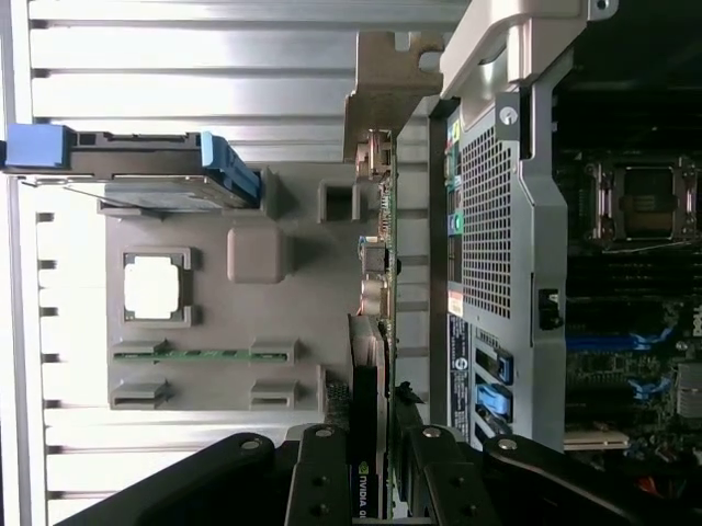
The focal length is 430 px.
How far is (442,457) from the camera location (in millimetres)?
95

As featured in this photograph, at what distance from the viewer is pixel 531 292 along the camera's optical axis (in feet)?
0.675

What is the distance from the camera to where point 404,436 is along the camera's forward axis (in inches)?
4.48

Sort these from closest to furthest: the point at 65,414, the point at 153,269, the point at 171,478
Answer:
the point at 171,478, the point at 153,269, the point at 65,414

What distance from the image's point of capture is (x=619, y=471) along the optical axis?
35.5cm

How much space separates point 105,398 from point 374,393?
0.330 metres

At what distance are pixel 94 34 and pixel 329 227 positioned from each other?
25.7 centimetres

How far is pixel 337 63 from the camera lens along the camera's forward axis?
0.365 m

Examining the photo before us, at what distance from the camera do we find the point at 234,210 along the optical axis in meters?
0.325

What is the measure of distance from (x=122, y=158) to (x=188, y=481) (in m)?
0.176

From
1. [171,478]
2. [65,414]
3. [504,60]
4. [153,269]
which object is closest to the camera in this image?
[171,478]

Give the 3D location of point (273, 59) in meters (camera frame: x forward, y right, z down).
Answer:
(0.363, -0.065, -0.177)

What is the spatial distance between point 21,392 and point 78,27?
12.40 inches

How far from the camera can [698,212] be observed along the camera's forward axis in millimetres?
357

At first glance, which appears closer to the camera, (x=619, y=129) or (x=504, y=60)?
(x=504, y=60)

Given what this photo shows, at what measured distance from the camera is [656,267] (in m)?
0.356

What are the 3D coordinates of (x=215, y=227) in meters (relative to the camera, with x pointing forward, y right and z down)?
(0.359, -0.112, -0.034)

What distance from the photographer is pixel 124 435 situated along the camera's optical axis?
37.0 cm

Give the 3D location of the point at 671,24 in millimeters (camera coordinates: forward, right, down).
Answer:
(238, 179, -136)

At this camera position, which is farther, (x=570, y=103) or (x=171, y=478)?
(x=570, y=103)

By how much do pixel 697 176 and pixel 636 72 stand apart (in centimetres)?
10.6

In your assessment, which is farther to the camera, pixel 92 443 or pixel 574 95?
pixel 92 443

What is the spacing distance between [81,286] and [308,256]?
0.642 feet
